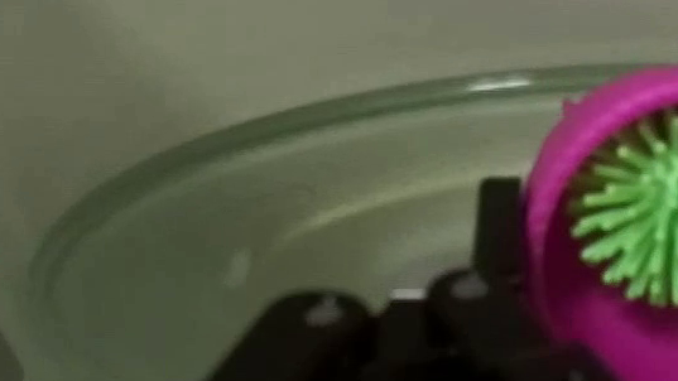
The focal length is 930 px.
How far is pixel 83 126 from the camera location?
0.808 ft

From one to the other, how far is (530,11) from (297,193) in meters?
0.085

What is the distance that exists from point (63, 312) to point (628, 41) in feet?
0.680

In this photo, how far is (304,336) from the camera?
0.113m

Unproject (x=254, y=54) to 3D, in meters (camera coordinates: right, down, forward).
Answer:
(-0.019, -0.031, 0.217)

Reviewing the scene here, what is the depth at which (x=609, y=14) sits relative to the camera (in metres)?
0.196

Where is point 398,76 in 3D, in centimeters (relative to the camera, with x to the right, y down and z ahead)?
(1.4, -2.7, 22.0)

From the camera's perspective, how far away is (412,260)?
291 millimetres

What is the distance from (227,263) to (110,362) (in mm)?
102

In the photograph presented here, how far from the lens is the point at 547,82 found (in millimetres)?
193

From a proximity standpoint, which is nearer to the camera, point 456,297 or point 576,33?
point 456,297

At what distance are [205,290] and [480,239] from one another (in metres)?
0.188

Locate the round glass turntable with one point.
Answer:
[205,213]

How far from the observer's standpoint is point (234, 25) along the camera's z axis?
0.209 meters

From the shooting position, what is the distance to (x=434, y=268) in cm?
29.6

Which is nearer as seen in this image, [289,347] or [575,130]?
[289,347]

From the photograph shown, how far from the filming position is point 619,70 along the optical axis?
192 millimetres
